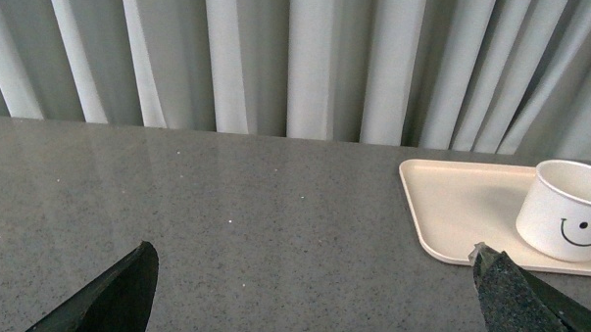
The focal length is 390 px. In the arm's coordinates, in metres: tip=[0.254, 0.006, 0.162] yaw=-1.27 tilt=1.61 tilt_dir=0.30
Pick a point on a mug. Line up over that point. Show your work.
Mug: at (555, 215)
Where the gripper would land: below the picture
Error right in the picture ≈ 0.292 m
Error up in the picture ≈ 0.261 m
Picture right, in the arm's axes = (cos(yaw), sin(yaw)) = (cos(-1.27), sin(-1.27)) = (0.296, -0.955)
Picture up, in the arm's axes = (-sin(yaw), cos(yaw)) = (0.955, 0.296)
Move = error right * picture right + error up * picture up = 0.292 * (0.296, -0.955) + 0.261 * (0.955, 0.296) = (0.336, -0.202) m
Goal = tip + move = (0.254, 0.006) + (0.336, -0.202) = (0.590, -0.196) m
Length of the move = sqrt(0.336^2 + (-0.202)^2) = 0.392 m
Lined up before moving (within 0.02 m)? 0.392 >= 0.02, so no
